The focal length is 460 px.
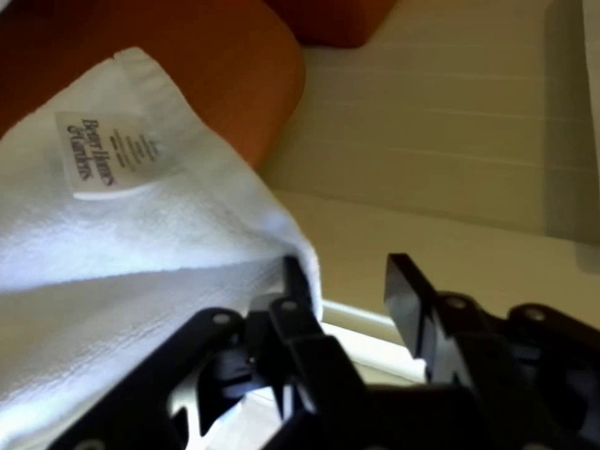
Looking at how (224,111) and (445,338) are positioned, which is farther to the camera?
(224,111)

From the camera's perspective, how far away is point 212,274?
0.174 m

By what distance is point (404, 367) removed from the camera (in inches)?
13.62

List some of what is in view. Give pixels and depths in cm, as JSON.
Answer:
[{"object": "towel", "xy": [52, 244], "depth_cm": 17.1}]

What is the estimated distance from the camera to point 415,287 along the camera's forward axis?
14.3 centimetres

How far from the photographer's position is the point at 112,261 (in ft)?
0.572

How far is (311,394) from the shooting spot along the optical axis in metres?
0.087

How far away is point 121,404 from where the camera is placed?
0.284ft

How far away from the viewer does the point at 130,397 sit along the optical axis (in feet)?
0.290

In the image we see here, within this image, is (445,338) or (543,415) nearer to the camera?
(543,415)

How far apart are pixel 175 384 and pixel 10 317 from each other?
10.7cm

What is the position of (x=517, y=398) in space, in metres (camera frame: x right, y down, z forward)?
(0.039, 0.032, 0.086)

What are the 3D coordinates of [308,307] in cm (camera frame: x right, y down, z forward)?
(0.2, 2.3, 12.7)

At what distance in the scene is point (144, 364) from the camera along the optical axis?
9.9cm

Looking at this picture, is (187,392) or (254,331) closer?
(187,392)

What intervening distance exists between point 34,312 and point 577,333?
0.173m

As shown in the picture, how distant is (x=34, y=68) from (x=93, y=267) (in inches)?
7.77

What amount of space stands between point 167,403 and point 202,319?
3.1 centimetres
